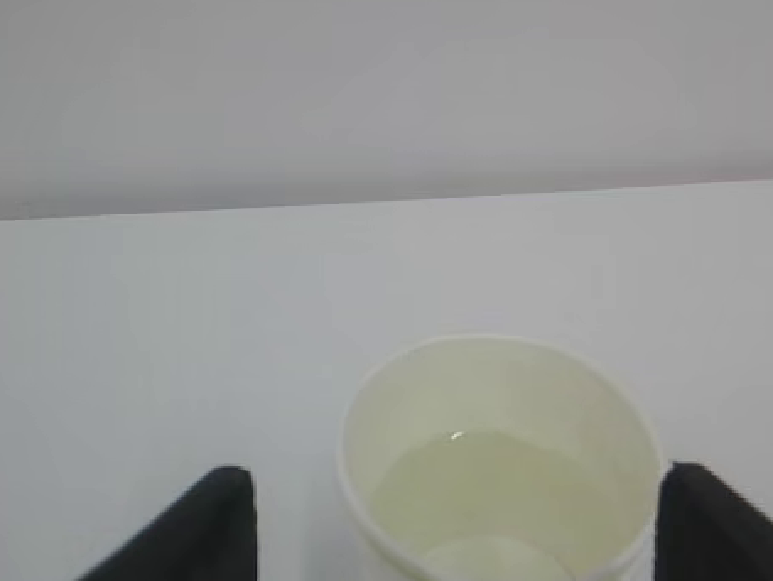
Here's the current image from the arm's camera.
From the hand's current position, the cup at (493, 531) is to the right.
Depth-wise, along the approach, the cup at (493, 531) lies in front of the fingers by 9cm.
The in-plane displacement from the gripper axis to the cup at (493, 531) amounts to 1cm to the right and 6cm down.
